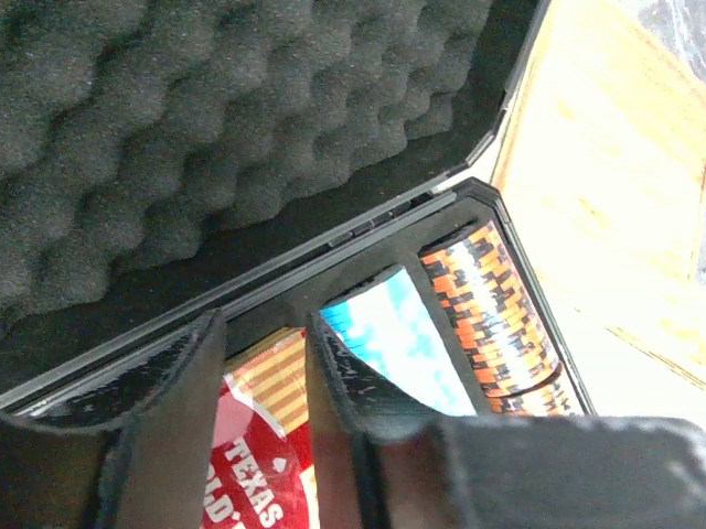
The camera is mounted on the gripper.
**Question:** how far to the wooden board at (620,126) from the fingertips
I need it in inches. Number only.
**Answer:** 12.3

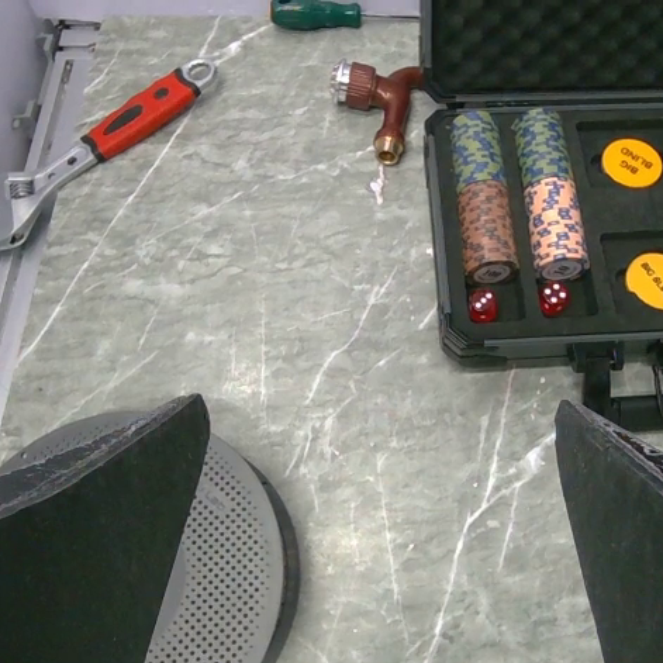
**Question:** how far to the red die at (482,303) from the fingertips
I need it in inches. Number only.
**Answer:** 11.7

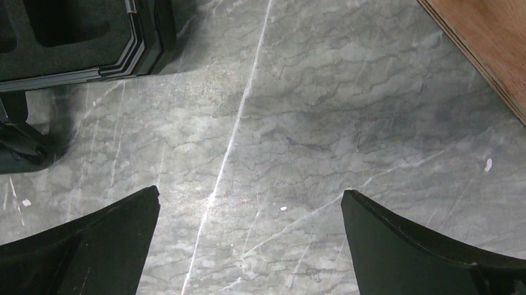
**Question:** how far to the wooden board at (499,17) from the fingertips
I need it in inches. Number only.
**Answer:** 6.1

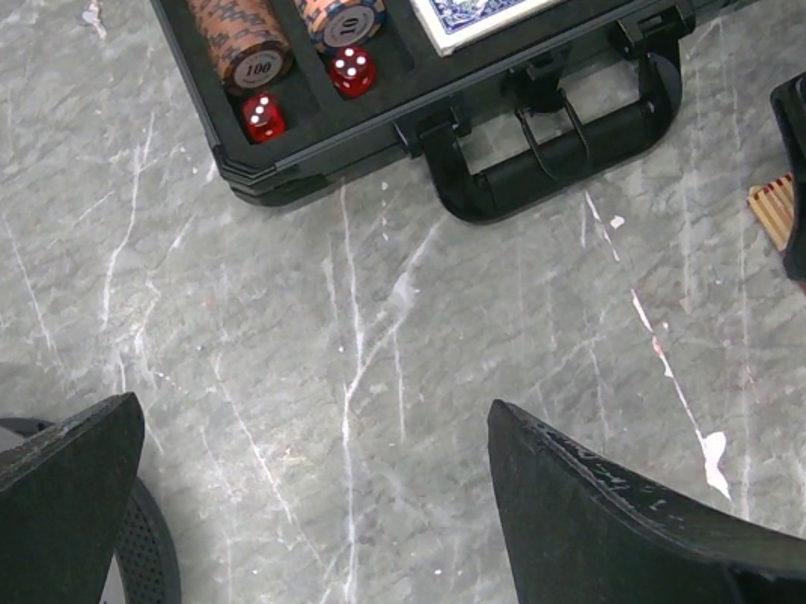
**Question:** how far to the black case at (625,20) from the fingertips
I need it in inches. Number only.
**Answer:** 11.1

